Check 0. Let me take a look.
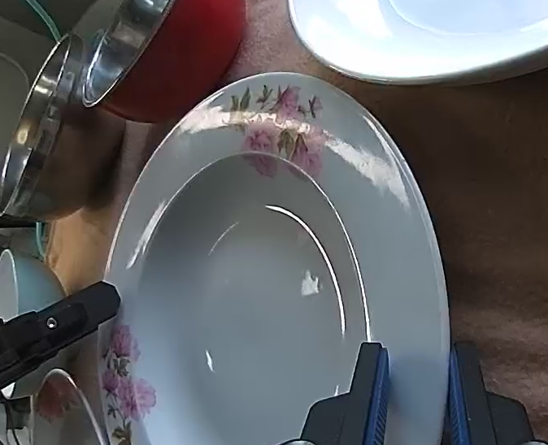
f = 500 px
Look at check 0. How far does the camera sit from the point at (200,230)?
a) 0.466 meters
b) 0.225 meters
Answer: b)
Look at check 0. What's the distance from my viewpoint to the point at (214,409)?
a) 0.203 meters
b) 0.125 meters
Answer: a)
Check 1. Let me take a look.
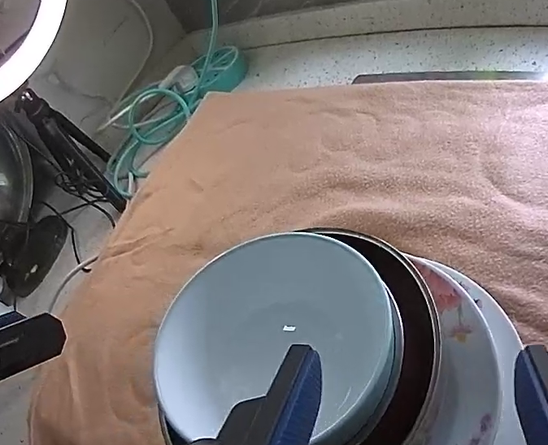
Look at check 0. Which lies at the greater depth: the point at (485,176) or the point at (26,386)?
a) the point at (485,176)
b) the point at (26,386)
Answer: b)
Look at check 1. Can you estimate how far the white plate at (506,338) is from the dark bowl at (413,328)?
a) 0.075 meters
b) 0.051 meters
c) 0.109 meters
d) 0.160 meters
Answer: a)
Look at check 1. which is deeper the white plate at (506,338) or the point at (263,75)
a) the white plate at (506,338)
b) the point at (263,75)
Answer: b)
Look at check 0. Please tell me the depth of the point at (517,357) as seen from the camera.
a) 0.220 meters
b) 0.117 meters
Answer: b)
